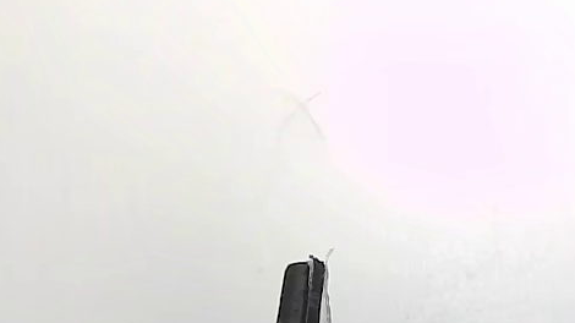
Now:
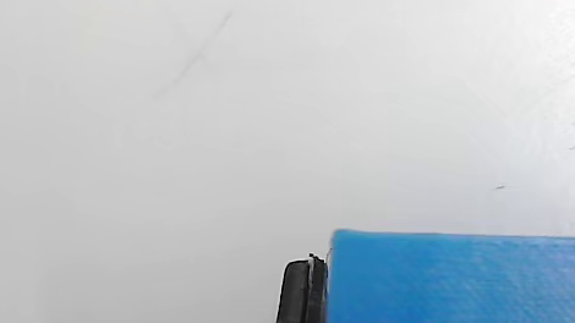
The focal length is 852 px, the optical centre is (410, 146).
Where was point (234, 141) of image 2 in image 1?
out of view
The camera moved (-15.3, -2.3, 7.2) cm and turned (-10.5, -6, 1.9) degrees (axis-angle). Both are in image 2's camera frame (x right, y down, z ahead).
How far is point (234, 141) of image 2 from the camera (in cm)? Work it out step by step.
Same point in image 1: out of view, so can't triangulate
Depth ≈ 16.0 cm
